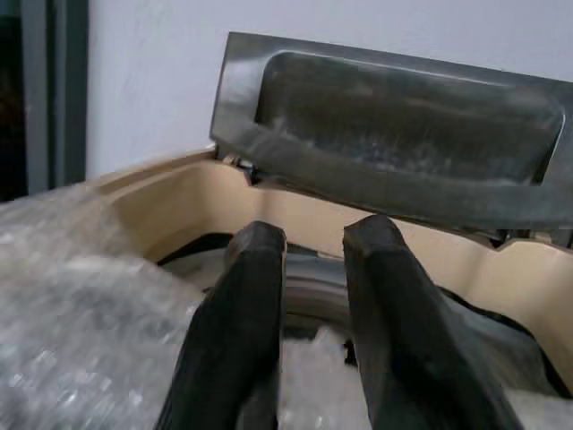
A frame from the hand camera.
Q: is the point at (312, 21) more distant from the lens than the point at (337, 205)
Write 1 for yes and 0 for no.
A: 1
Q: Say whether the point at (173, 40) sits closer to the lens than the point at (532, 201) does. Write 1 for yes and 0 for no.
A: 0
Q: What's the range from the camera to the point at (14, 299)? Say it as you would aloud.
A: Fourteen centimetres
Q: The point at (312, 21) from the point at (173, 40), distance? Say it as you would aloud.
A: Twenty-four centimetres
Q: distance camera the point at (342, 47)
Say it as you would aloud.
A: Forty-four centimetres
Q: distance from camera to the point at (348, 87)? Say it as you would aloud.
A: Forty-three centimetres
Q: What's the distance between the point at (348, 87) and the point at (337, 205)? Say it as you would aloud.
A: Fourteen centimetres
